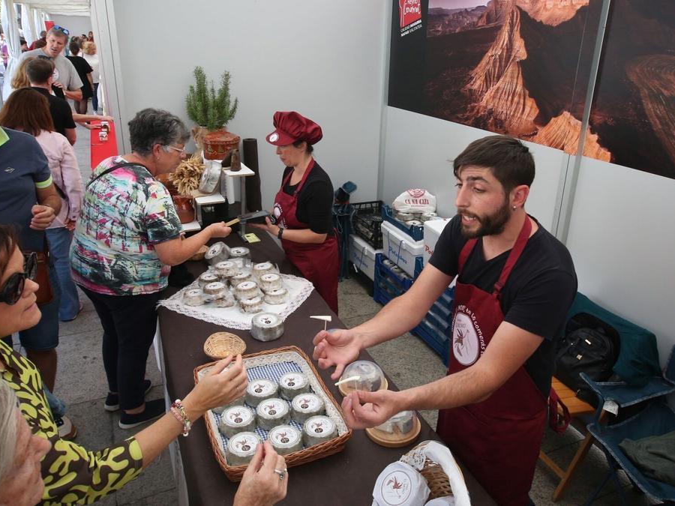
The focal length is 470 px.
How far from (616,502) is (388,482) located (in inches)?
80.8

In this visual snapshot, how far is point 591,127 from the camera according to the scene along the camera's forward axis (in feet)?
9.85

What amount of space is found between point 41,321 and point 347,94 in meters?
3.73

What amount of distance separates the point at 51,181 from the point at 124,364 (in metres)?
1.13

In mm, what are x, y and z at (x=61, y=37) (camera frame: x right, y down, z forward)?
(-3275, -2556, 5441)

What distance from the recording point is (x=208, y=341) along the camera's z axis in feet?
7.31

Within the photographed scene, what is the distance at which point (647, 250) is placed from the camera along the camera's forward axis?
2.80 metres

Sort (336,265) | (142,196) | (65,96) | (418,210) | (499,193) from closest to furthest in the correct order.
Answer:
(499,193) < (142,196) < (336,265) < (418,210) < (65,96)

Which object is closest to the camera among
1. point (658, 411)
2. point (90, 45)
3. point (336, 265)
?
point (658, 411)

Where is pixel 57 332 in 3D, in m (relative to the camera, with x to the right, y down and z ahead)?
(-1.64, 0.46, 2.67)

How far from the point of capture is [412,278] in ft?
13.5

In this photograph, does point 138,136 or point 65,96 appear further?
point 65,96

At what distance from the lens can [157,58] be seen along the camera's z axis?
164 inches

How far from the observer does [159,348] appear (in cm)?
287

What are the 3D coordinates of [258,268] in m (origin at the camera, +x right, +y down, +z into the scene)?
(-0.50, 0.10, 2.94)

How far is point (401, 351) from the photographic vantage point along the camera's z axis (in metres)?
4.03

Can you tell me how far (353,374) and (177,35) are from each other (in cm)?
365

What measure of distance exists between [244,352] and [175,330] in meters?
0.44

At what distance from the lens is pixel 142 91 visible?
419 cm

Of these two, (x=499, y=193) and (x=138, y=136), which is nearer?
(x=499, y=193)

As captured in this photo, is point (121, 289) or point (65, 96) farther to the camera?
point (65, 96)

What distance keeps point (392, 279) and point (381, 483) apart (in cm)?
307

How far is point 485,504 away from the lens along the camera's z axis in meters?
1.50
